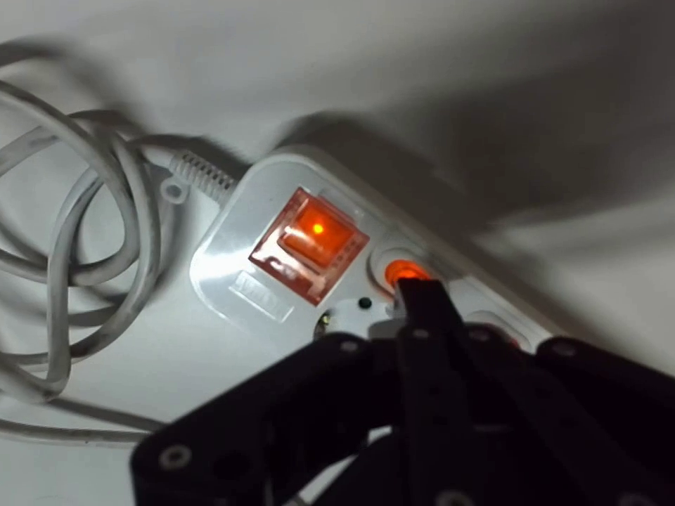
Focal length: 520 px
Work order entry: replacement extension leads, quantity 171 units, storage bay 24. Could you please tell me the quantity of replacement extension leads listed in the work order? The listed quantity is 171 units.
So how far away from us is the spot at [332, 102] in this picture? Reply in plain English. Maybe 8 inches.
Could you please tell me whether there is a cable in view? Yes, there is.
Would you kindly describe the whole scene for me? A white power strip with a large glowing orange switch and a smaller round orange button lies on a pale surface. Its light-coloured cable is looped on the left, and dark gripper parts cover the lower part of the view. Shadows fall across the surface towards the upper right.
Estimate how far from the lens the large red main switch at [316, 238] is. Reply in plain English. Somewhere near 7 inches.
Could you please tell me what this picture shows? A black gripper is positioned over a white power strip with a lit orange switch, with a coiled cable beside it on a pale surface.
